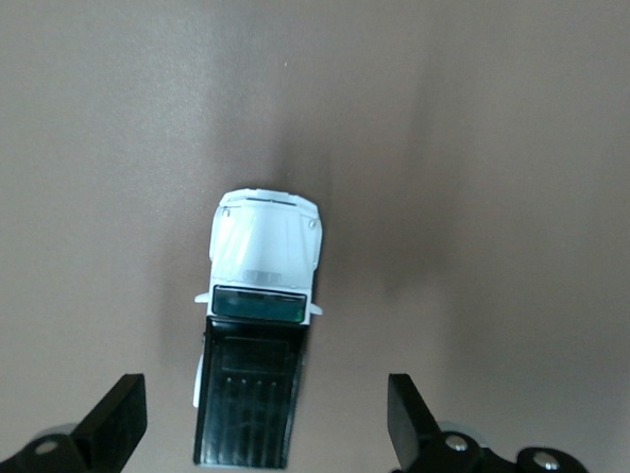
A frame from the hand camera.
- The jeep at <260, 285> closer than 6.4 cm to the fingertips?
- Yes
